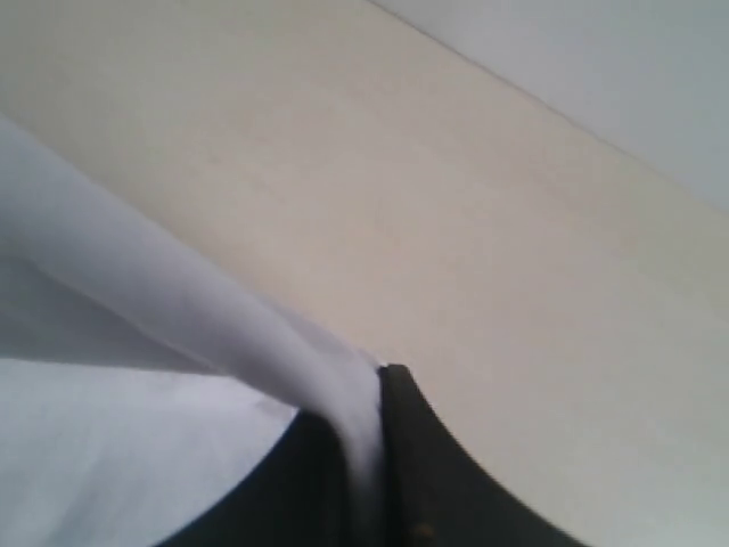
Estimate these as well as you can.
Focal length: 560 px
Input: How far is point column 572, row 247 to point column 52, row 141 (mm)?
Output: 234mm
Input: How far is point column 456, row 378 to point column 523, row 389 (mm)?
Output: 31mm
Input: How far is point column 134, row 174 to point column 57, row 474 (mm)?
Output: 117mm
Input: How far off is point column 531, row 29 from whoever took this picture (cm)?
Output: 24.1cm
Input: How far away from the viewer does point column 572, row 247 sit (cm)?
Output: 27.0cm
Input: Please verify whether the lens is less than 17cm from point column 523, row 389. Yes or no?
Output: no
